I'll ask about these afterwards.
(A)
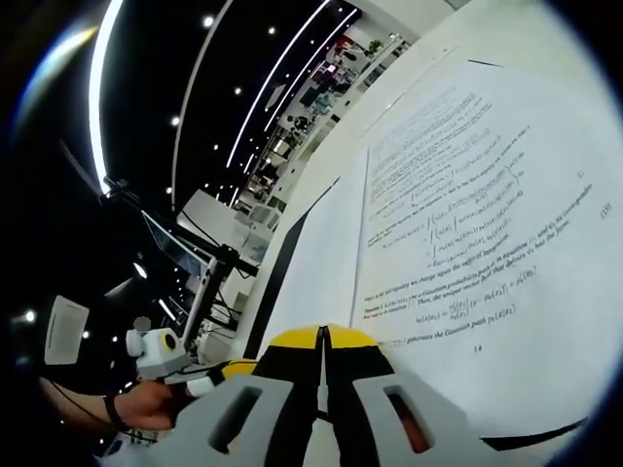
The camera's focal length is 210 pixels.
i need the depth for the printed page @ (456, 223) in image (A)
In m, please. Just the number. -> 0.08
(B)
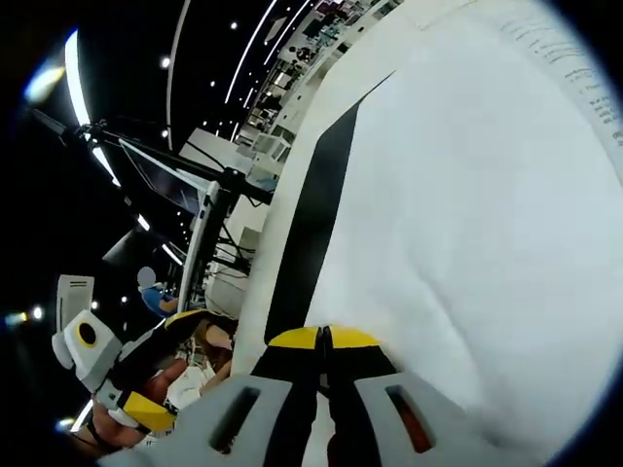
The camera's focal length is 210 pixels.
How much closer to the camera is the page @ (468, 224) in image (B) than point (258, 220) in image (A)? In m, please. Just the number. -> 3.35
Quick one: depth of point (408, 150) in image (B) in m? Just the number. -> 0.12
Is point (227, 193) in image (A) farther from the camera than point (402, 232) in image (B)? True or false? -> True
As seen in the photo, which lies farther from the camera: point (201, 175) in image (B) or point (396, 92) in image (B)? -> point (201, 175) in image (B)
